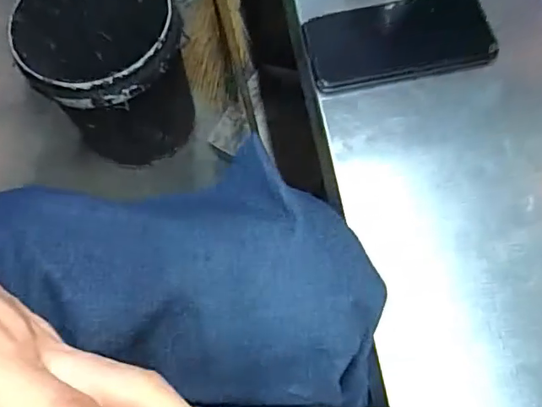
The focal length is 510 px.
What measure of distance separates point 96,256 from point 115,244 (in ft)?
0.05

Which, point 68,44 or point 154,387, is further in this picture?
point 68,44

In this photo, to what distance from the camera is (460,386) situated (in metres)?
0.37

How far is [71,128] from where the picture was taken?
4.516 ft

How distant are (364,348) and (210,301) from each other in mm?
131

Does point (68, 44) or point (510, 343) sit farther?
point (68, 44)

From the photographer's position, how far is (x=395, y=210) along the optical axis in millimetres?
416

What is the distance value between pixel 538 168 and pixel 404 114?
117mm

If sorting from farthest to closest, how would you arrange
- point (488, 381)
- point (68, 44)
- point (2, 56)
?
point (2, 56)
point (68, 44)
point (488, 381)

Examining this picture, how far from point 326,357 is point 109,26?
42.20 inches

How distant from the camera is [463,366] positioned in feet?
1.22

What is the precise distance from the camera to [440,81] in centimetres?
46.1

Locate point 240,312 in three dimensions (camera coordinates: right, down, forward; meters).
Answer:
(-0.019, 0.069, 0.317)

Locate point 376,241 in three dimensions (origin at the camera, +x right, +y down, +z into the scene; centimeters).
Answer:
(8.5, 3.1, 40.9)

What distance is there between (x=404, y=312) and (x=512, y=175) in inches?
5.87

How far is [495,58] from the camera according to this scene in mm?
468

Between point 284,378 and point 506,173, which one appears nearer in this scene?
point 284,378

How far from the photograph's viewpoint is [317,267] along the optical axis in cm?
33.0

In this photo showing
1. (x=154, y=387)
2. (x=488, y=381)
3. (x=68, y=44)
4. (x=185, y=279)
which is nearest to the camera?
(x=154, y=387)

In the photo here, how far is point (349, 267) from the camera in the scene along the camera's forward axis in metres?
0.35

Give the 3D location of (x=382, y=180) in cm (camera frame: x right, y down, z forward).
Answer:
(9.2, -1.9, 42.5)

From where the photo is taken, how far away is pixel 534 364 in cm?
37.2

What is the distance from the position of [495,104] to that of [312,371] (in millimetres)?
285
